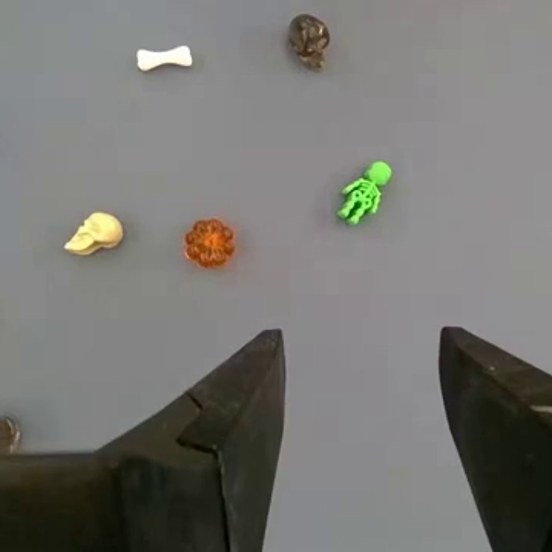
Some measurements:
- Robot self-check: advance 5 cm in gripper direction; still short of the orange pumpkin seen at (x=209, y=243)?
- Yes.
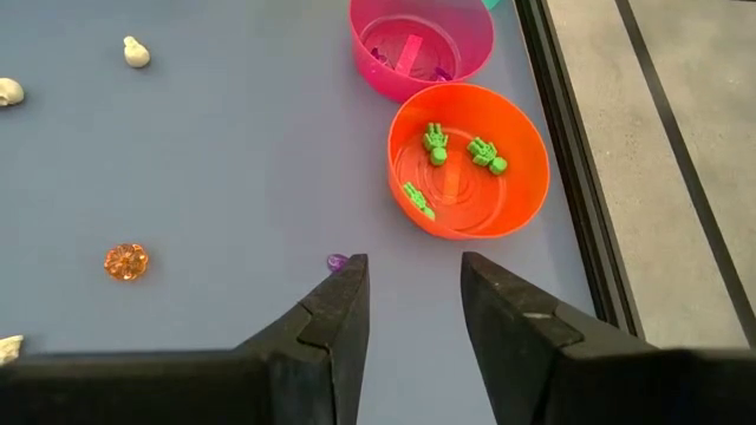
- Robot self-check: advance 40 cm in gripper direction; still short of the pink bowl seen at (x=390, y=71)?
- No.
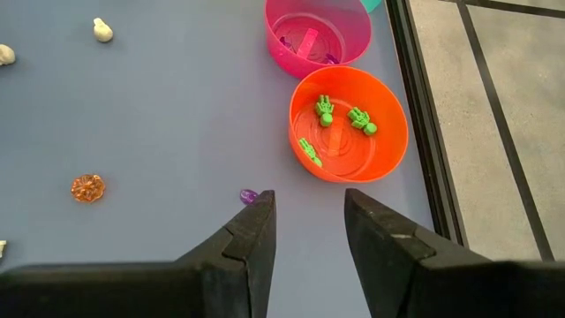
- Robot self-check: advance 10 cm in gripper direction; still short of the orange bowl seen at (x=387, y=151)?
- Yes.
